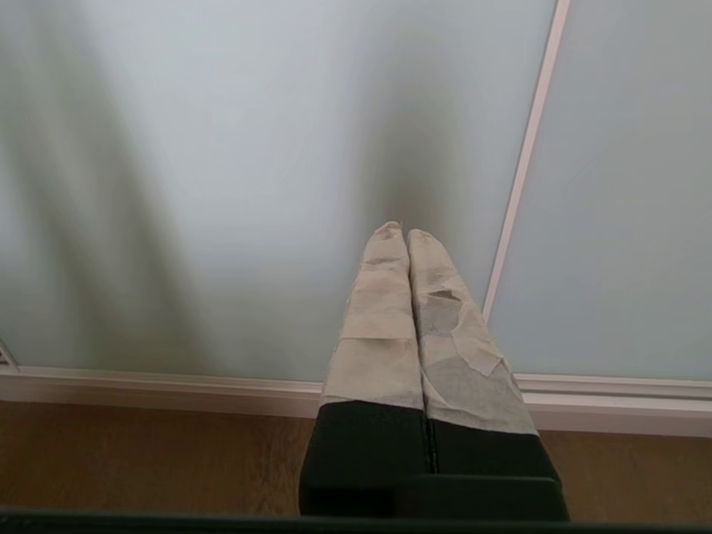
Which object, the wooden floor seen at x=102, y=462 or the door seen at x=214, y=186, has more distance to the camera?
Answer: The more distant is the wooden floor.
From the camera's point of view, is the spot at pixel x=244, y=439 more than 70 cm away? Return a boolean.
Answer: True
Could you work out the distance between the door seen at x=214, y=186 and the spot at pixel x=244, y=439? Measure in centimeters.
Answer: Around 47.2 cm.
Depth of the spot at pixel x=700, y=170 from the viewer? Measure in centimeters.
Answer: The depth is 54.1 cm.
Depth estimate for the spot at pixel x=3, y=229, please. Measure in centimeters.
Answer: It's 68.0 cm away.
Which is more close to camera, the spot at pixel x=49, y=208 or the spot at pixel x=520, y=112?
Answer: Looks like the spot at pixel x=520, y=112.
Could you estimate how far the spot at pixel x=445, y=187 is from the camera? Measure in centimeters.
Answer: The camera is 58.4 cm from the spot at pixel x=445, y=187.
